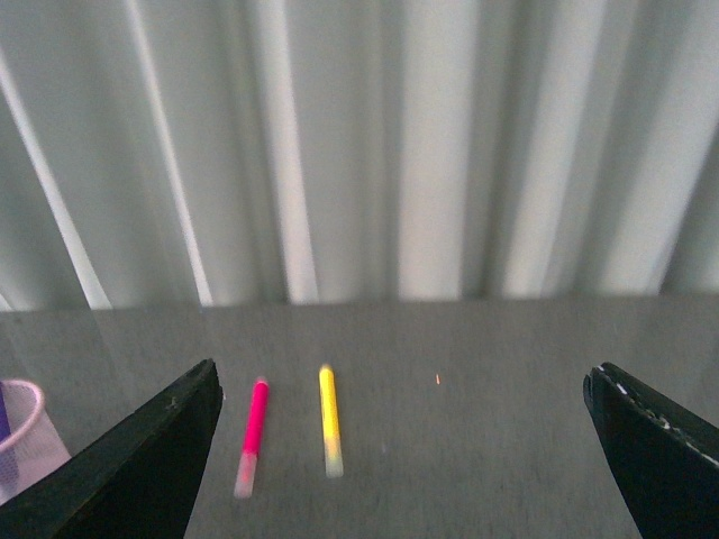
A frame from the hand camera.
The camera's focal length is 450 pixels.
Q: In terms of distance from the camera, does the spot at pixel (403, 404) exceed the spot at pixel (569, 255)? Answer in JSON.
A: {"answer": false}
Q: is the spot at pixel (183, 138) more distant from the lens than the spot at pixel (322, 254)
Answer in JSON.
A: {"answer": false}
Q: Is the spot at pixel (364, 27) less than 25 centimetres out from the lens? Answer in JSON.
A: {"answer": false}
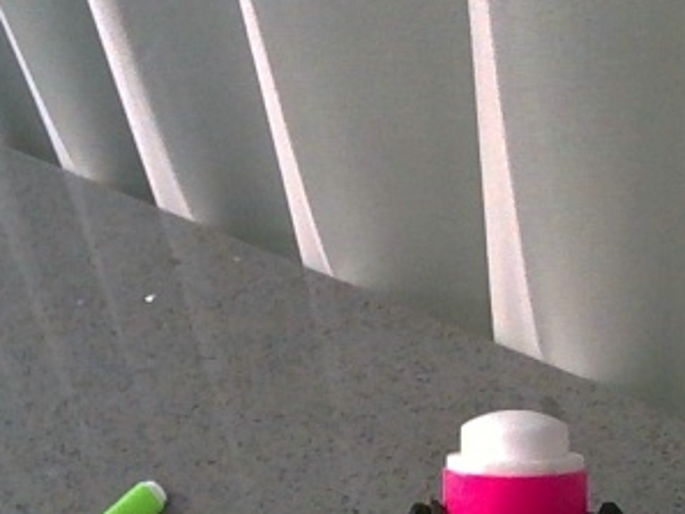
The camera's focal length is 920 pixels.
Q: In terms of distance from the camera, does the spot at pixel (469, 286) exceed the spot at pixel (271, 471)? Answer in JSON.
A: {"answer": true}
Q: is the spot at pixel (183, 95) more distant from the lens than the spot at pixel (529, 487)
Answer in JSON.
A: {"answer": true}
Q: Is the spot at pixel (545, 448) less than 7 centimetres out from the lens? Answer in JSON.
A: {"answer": false}
